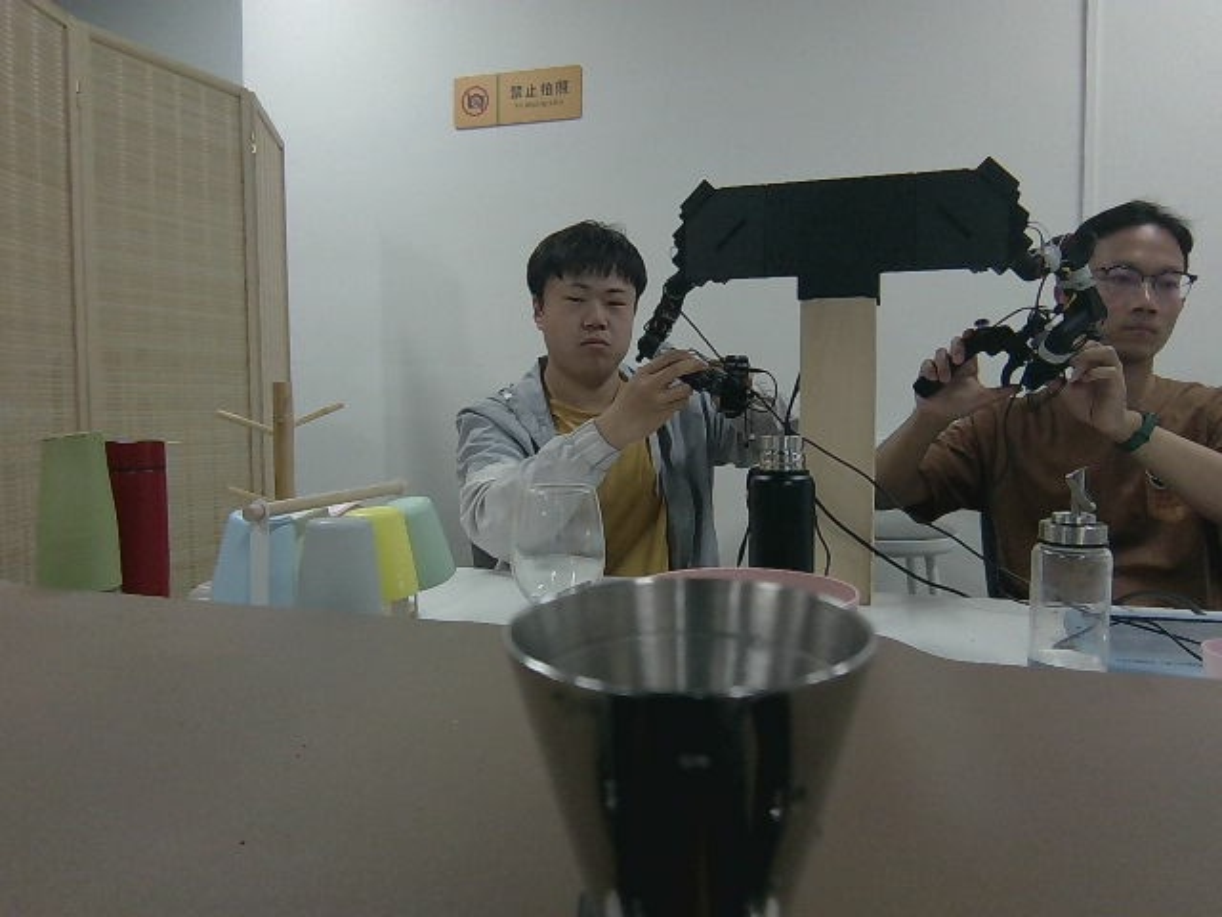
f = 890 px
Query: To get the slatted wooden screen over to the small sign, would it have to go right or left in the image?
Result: right
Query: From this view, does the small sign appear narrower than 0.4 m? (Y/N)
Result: Y
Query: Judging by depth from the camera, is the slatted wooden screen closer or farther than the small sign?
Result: closer
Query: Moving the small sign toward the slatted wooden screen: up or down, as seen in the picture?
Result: down
